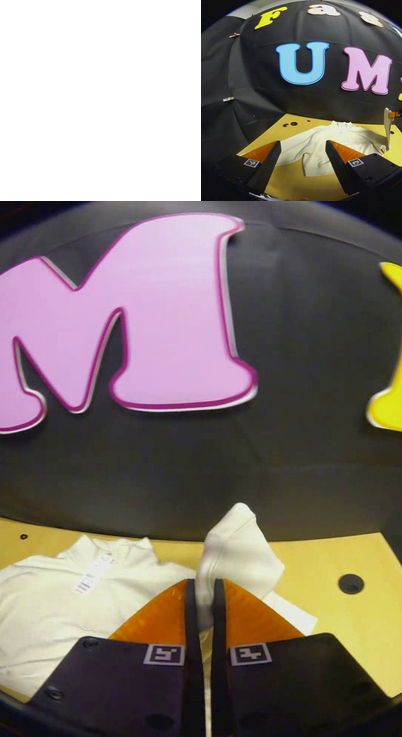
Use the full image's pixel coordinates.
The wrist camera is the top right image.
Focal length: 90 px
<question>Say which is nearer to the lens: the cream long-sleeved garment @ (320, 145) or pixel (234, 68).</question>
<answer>the cream long-sleeved garment @ (320, 145)</answer>
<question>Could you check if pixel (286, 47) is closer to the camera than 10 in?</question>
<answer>nope</answer>
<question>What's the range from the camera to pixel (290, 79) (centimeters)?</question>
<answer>54.9 cm</answer>
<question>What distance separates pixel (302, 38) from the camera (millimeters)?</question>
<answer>421 mm</answer>
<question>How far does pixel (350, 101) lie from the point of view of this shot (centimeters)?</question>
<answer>51.7 cm</answer>
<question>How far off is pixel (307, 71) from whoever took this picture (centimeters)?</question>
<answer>50.1 cm</answer>
